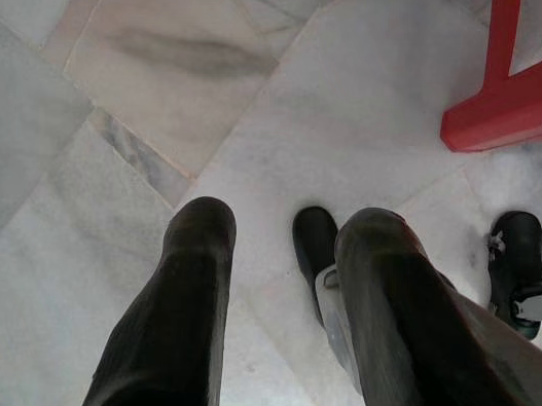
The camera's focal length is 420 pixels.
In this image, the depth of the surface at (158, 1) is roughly 64.5 cm.
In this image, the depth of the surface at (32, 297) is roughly 68.3 cm.
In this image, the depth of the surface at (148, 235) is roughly 66.8 cm.
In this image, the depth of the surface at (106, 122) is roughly 66.0 cm.
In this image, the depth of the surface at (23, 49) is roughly 65.8 cm.
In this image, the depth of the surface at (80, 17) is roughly 65.2 cm.
